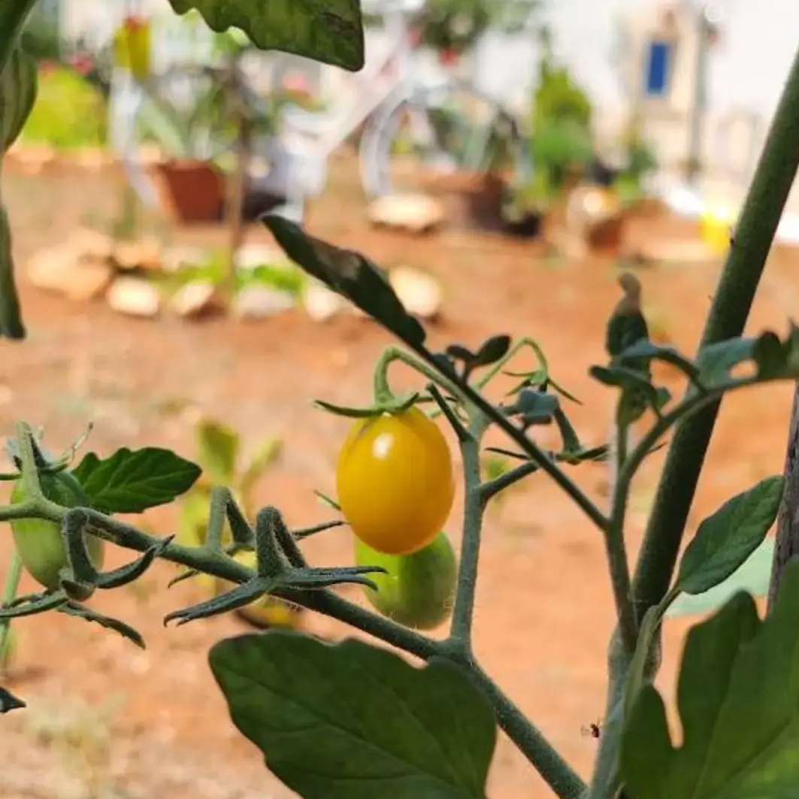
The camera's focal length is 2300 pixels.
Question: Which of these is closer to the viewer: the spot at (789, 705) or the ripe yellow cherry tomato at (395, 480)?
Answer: The spot at (789, 705)

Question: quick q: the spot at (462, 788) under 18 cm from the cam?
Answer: Nope

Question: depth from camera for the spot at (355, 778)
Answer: Around 29.0 cm

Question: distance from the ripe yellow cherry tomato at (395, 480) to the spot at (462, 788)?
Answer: Around 10.9 cm

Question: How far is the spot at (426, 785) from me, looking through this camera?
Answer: Around 29.2 cm

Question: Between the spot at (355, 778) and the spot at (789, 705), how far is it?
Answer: Around 5.5 cm

